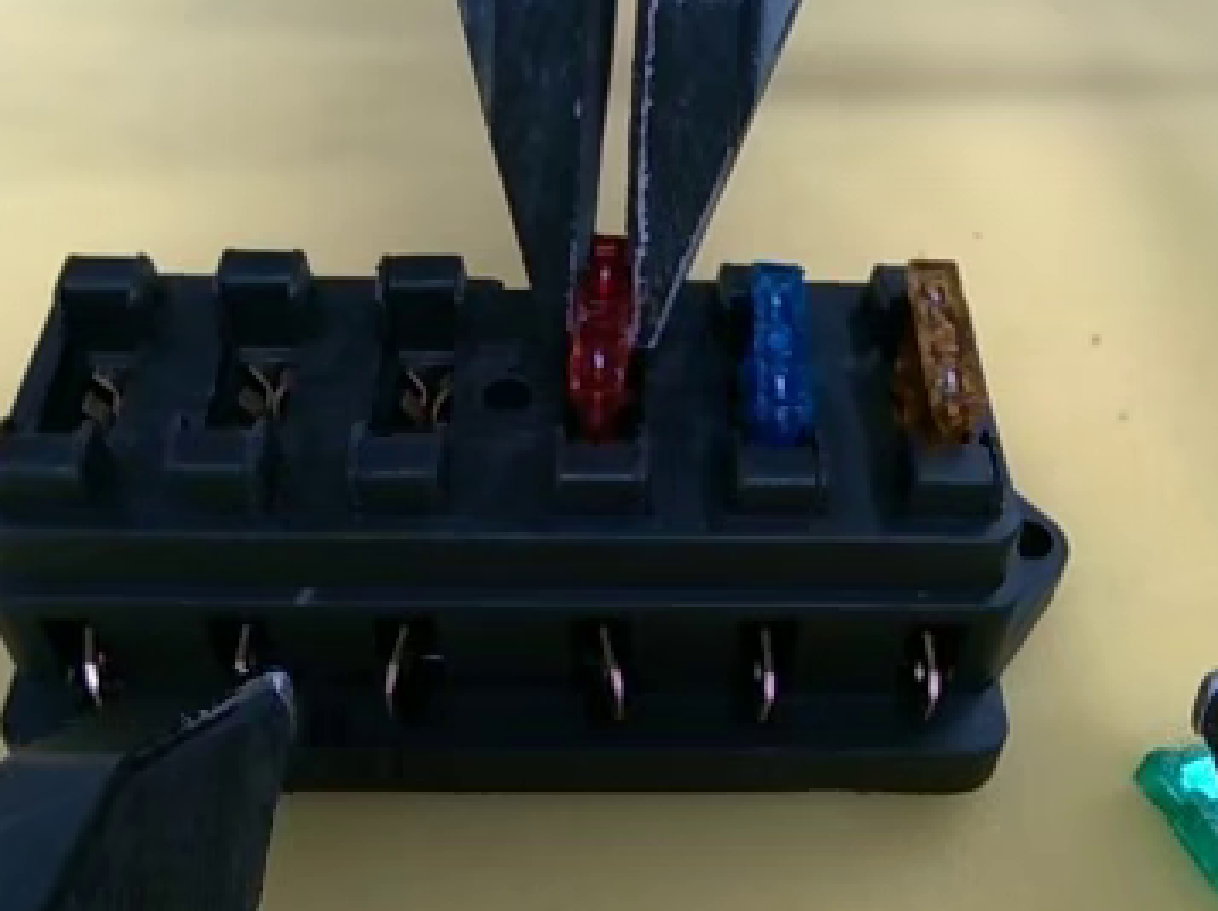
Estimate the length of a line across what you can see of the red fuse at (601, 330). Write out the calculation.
Actual size ≈ 1.8 cm
Edges: (595, 439), (607, 238)
Apparent size = sqrt((607 - 595)^2 + (439 - 238)^2) = 201 px
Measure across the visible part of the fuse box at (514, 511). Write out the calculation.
Actual size ≈ 4.8 cm
Edges: (513, 787), (516, 292)
Apparent size = sqrt((516 - 513)^2 + (787 - 292)^2) = 495 px
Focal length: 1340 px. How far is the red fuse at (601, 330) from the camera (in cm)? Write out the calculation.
Distance = focal length * actual size / apparent size = 1340 * 1.8 / 201 = 12.0 cm
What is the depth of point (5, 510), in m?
0.113
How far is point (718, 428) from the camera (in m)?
0.121
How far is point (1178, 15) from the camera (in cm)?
21.2
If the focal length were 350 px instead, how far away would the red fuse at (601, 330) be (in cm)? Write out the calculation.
Distance = focal length * actual size / apparent size = 350 * 1.8 / 201 = 3.1 cm
